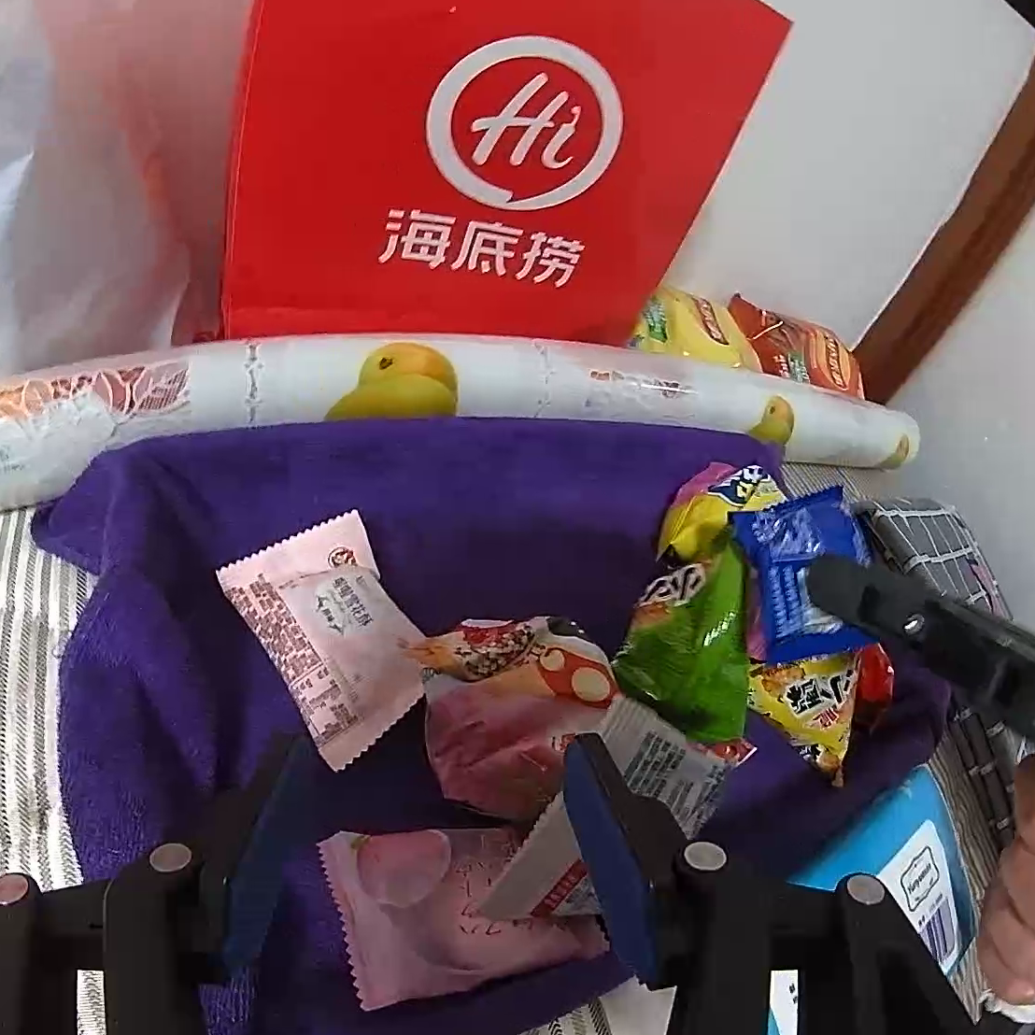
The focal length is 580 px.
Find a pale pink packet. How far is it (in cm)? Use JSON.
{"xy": [307, 642], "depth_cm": 17.7}
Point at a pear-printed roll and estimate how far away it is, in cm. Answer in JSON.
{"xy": [307, 389], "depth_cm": 19.7}
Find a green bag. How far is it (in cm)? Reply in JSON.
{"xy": [688, 652], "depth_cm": 18.5}
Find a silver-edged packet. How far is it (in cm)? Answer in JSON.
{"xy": [540, 862], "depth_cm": 12.8}
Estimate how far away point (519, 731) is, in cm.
14.5
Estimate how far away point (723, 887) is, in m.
0.067
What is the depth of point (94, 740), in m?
0.122
